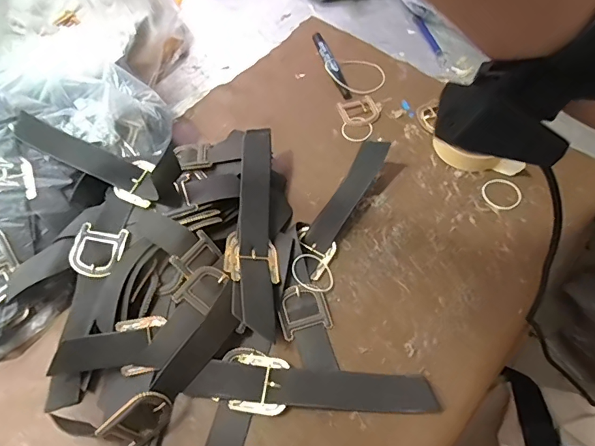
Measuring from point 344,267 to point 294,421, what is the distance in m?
0.154

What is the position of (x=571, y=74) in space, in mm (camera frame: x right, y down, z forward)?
(119, -65, 190)

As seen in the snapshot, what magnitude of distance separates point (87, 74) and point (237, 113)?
0.604 ft

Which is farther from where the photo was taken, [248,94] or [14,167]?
[248,94]

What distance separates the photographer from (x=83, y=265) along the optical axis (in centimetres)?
42.3

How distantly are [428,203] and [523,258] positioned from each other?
110 millimetres

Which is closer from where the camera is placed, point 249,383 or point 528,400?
point 249,383

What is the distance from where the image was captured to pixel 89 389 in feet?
1.307

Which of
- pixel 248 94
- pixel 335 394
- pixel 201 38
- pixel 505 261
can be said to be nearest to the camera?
pixel 335 394

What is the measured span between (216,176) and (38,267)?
196 mm

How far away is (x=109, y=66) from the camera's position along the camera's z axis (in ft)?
1.640

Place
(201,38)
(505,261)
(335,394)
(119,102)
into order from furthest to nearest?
(201,38) > (119,102) > (505,261) > (335,394)

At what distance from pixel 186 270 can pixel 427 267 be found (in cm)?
23.8

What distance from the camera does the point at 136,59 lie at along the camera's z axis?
0.568 m

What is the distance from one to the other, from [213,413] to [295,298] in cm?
12.6

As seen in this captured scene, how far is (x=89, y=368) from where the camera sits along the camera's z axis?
1.288 feet

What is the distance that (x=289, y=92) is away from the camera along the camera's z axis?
599 millimetres

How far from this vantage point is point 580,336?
104.8 centimetres

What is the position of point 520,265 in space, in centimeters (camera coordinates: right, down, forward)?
(22.4, 4.3, 43.7)

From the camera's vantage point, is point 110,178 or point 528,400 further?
point 528,400

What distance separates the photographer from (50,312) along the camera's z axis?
43.8 cm

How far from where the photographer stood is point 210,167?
1.561 feet

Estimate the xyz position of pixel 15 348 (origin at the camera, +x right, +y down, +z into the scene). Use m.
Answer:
(-0.275, 0.122, 0.424)
